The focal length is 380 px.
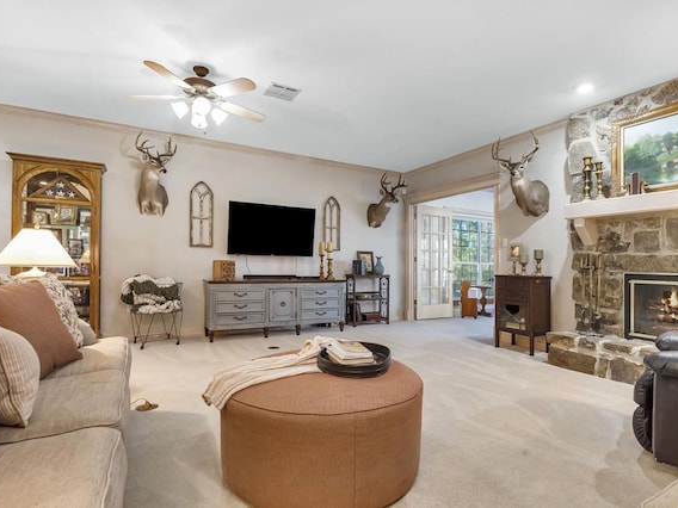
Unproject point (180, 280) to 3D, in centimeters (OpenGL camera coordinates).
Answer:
(-204, -35, -494)

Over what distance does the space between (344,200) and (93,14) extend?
4079mm

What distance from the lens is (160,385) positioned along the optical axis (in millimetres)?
2990

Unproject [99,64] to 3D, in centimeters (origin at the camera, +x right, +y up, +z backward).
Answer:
(-198, 157, -318)

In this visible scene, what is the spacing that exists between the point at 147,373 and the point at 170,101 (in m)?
2.68

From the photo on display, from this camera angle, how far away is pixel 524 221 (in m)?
4.62

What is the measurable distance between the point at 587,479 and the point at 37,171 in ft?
17.4

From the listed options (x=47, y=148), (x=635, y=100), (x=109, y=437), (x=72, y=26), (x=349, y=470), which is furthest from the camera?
(x=47, y=148)

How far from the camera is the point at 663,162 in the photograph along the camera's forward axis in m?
3.35

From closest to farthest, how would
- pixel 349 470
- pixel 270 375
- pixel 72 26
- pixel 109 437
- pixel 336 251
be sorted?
pixel 109 437 → pixel 349 470 → pixel 270 375 → pixel 72 26 → pixel 336 251

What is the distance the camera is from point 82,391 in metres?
1.50

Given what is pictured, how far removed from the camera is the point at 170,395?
109 inches

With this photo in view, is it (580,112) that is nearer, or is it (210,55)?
(210,55)

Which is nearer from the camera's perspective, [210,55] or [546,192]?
[210,55]

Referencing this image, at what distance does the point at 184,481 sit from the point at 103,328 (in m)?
3.48

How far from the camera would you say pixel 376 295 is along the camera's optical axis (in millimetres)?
6175

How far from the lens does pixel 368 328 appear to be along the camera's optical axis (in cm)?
571

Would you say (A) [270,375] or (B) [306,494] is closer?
(B) [306,494]

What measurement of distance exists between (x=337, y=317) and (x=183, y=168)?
9.50 feet

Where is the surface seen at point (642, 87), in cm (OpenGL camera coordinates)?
(284, 155, -346)

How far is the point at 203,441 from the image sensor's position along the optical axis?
6.81 ft

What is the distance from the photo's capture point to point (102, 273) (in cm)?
450

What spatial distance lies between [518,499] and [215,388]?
54.2 inches
